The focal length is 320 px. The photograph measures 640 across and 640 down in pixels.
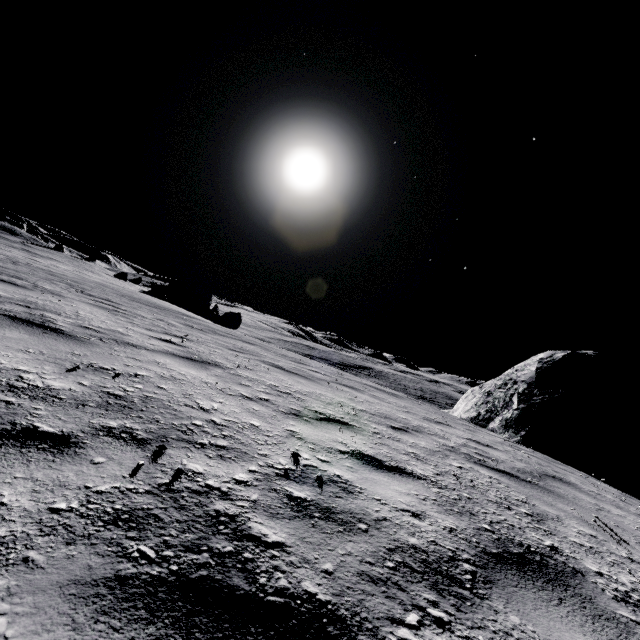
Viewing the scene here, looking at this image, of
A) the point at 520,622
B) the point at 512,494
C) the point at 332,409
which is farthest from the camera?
the point at 332,409

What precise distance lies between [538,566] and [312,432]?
5.90 ft

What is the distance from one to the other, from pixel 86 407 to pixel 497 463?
16.2 ft

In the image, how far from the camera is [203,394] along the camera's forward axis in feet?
9.94

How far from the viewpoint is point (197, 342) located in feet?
21.5

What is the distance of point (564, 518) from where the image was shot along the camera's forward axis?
9.97 ft

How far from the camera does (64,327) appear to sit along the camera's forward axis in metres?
3.90

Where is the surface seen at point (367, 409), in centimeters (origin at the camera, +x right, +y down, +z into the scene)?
(80, 150, 538)

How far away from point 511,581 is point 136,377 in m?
3.00

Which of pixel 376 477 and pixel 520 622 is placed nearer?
pixel 520 622

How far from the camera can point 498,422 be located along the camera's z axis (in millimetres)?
11531

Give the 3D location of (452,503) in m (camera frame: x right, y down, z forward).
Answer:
(0.99, 1.37, 2.39)

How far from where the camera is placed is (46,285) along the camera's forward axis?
25.7ft

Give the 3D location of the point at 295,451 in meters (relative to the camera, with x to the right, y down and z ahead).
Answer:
(-0.18, 0.97, 2.37)

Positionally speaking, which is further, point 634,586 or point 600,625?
point 634,586

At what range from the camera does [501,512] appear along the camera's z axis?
258cm

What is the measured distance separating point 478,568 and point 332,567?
89 centimetres

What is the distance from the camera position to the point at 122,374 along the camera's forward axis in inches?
111

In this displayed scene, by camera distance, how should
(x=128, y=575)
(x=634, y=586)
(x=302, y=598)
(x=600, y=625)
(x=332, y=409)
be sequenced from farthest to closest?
(x=332, y=409), (x=634, y=586), (x=600, y=625), (x=302, y=598), (x=128, y=575)

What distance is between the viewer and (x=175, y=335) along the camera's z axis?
650cm

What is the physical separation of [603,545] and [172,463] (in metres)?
3.49

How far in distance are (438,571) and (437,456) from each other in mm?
2429

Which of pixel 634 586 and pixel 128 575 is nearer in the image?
pixel 128 575
